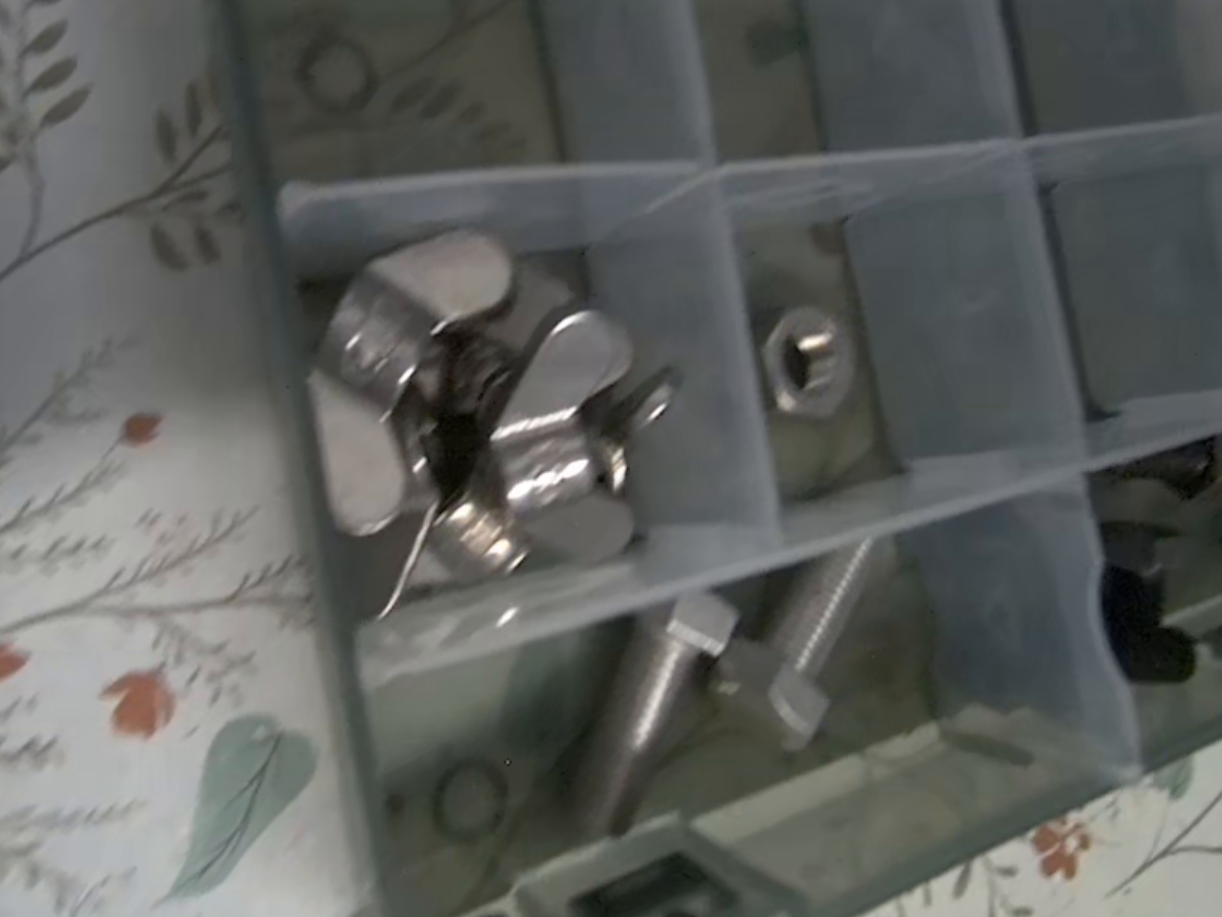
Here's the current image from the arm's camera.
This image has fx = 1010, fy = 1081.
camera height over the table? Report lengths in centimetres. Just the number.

20.5

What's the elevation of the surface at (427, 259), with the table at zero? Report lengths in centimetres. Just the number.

3.5

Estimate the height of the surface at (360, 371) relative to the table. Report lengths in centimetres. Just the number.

3.9

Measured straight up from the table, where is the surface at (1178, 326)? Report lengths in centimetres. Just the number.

3.1

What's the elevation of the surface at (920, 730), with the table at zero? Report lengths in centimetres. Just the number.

0.0

